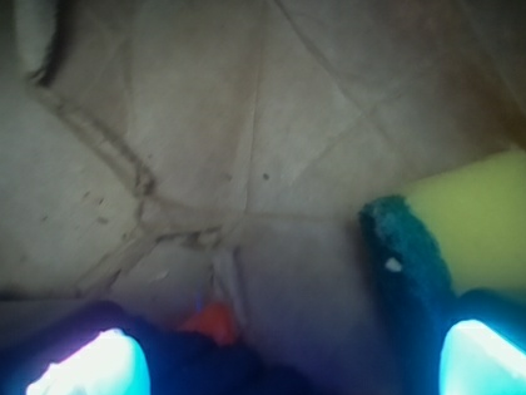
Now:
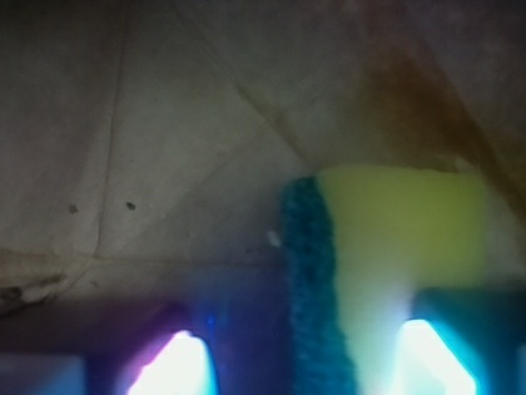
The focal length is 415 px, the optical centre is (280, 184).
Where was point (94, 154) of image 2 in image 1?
[244, 139]
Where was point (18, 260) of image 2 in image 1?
[194, 214]
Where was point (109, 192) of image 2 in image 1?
[254, 166]
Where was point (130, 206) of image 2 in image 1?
[267, 176]
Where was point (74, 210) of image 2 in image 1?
[231, 179]
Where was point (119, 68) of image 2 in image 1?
[259, 75]
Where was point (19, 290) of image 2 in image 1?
[198, 234]
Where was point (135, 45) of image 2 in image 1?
[270, 58]
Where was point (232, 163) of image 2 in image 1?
[339, 145]
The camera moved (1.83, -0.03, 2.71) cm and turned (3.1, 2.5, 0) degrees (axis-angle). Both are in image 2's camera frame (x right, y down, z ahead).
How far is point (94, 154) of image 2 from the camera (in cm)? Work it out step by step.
In image 1: (244, 139)
Lens distortion: small
With the camera's turn undone = (244, 139) rotated by (-3.1, -2.5, 0) degrees = (226, 161)
Disparity in x = 226 - 94 = 132 px
Pixels from centre = 226 - 280 = -54 px
Depth = (focal length * move right - pixels from centre * move ahead) / disparity = (415 * 1.83 - (-54) * 2.71) / 132 = (759.45 - (-146.34)) / 132 = 905.79 / 132 = 6.9 cm
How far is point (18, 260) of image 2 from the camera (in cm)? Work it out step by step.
In image 1: (194, 214)
Lens distortion: too large to triangulate
Depth by eye: about 6.3 cm
